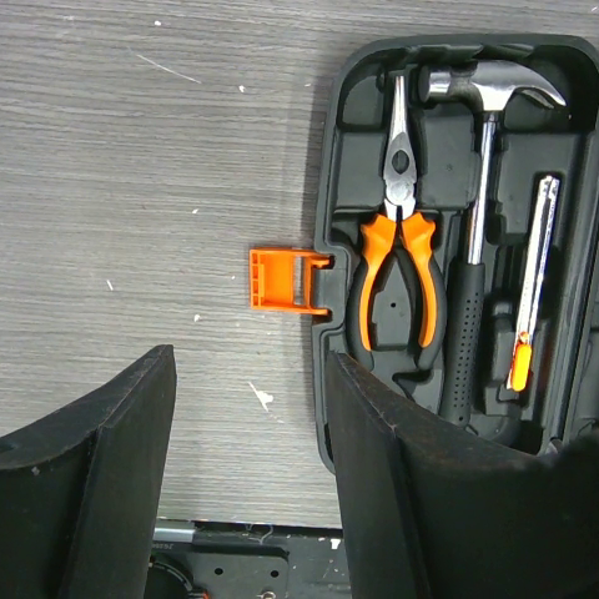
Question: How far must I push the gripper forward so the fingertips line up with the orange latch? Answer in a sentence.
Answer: The forward offset of the orange latch from the gripper's fingertips along the tool axis is 11.3 centimetres.

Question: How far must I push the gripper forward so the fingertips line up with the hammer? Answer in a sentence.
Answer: The forward offset of the hammer from the gripper's fingertips along the tool axis is 16.3 centimetres.

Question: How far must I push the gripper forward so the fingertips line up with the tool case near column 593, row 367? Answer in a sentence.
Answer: The forward offset of the tool case from the gripper's fingertips along the tool axis is 7.3 centimetres.

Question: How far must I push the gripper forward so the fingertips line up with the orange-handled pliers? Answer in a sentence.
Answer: The forward offset of the orange-handled pliers from the gripper's fingertips along the tool axis is 12.7 centimetres.

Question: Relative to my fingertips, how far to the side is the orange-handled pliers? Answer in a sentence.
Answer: The lateral offset of the orange-handled pliers from the gripper fingertips is 7.9 centimetres to the right.

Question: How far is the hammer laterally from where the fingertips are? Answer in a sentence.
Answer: For the fingers to line up with the hammer, the hand should shift 12.0 centimetres to the right.

